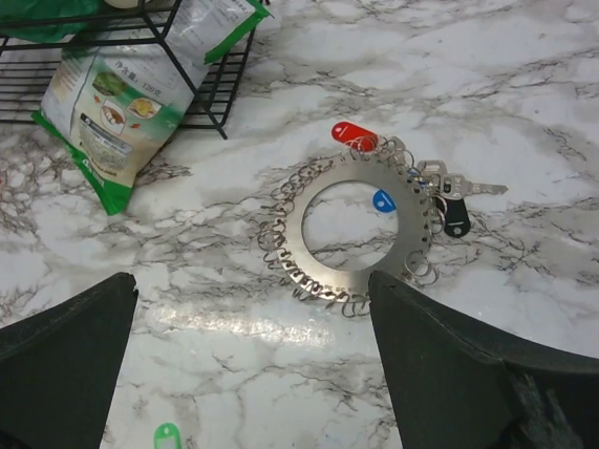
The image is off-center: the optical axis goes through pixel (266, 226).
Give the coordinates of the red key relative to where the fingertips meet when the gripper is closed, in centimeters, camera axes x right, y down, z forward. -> (8.5, -11.3, 25.8)
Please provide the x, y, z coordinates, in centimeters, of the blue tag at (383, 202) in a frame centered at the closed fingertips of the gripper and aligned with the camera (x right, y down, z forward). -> (11.1, -4.1, 22.1)
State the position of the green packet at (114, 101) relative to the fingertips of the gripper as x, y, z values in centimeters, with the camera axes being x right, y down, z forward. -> (-14.1, -14.2, 25.0)
